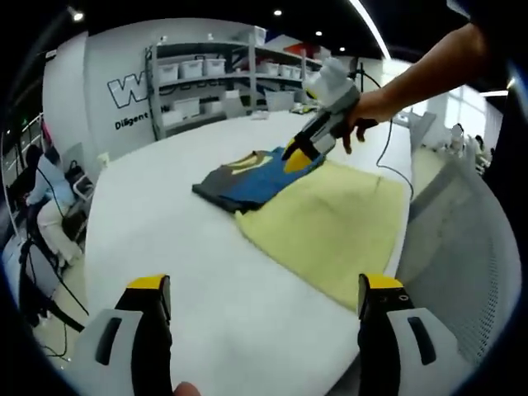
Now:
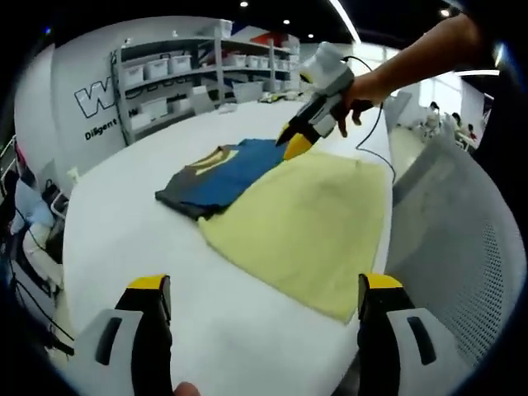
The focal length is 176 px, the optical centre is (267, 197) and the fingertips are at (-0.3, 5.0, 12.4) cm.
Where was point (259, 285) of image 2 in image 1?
[288, 276]
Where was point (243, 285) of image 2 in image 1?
[274, 274]
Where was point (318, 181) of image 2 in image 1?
[343, 191]
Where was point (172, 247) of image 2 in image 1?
[208, 235]
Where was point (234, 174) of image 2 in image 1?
[268, 177]
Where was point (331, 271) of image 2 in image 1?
[349, 270]
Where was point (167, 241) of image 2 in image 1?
[202, 230]
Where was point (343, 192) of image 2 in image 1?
[364, 203]
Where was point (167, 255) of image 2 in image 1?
[200, 244]
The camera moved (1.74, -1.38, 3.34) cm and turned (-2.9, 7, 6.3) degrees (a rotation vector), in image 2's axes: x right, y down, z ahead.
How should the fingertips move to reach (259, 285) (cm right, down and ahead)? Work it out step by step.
In image 1: (288, 276)
Lens distortion: too large to triangulate
Depth ~ 17.7 cm
Right of the camera ~ -0.9 cm
Down from the camera ~ 9.8 cm
Offset = (right, down, depth) - fingertips = (-0.9, 9.8, 17.7) - (-0.3, 5.0, 12.4) = (-0.6, 4.8, 5.3) cm
Would the fingertips close on that exact spot? no
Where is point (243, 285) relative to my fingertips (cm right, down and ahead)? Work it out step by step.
In image 1: (274, 274)
Lens distortion: too large to triangulate
Depth ~ 17.8 cm
Right of the camera ~ -2.7 cm
Down from the camera ~ 9.8 cm
Offset = (right, down, depth) - fingertips = (-2.7, 9.8, 17.8) - (-0.3, 5.0, 12.4) = (-2.4, 4.8, 5.4) cm
Would the fingertips close on that exact spot? no
